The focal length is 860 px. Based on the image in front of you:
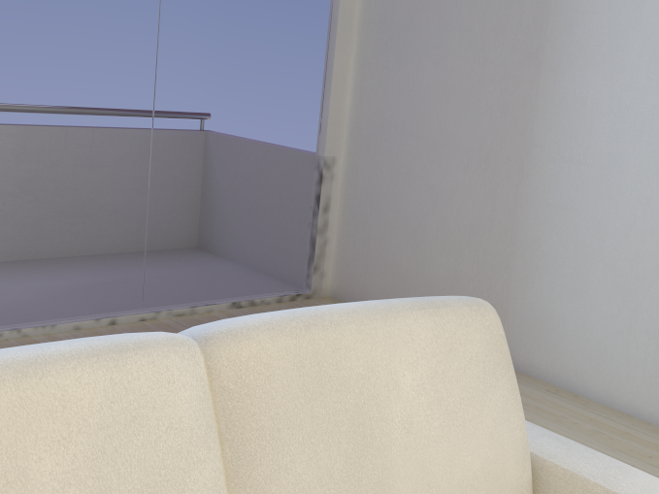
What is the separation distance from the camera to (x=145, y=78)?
12.3 ft

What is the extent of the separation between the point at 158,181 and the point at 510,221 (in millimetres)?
1588

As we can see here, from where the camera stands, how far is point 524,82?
3.70m

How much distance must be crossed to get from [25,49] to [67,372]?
2681 mm

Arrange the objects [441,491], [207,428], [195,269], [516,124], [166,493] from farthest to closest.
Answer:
1. [195,269]
2. [516,124]
3. [441,491]
4. [207,428]
5. [166,493]

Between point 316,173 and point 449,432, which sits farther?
point 316,173

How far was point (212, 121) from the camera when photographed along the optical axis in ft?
13.2

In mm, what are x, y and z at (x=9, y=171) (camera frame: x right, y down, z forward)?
(-1292, -305, 3439)

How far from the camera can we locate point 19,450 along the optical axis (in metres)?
0.96

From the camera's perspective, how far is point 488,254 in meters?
3.91

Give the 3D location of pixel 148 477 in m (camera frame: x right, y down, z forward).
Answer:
(-0.22, 0.28, 1.06)

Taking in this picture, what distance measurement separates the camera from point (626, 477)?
153cm

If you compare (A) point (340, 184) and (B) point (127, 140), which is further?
(A) point (340, 184)

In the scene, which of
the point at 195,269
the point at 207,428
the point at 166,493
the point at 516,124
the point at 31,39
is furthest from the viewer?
the point at 195,269

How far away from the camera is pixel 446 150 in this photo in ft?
13.3

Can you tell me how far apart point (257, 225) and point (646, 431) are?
205 centimetres

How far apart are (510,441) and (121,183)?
8.70 ft

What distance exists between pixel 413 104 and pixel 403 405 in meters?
3.00

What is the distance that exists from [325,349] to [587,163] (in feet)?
8.21

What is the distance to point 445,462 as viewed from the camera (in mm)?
1397

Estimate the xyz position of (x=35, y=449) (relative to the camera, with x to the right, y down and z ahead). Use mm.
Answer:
(-334, 230, 974)

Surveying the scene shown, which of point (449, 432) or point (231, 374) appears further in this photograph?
point (449, 432)

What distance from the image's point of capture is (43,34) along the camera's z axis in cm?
341
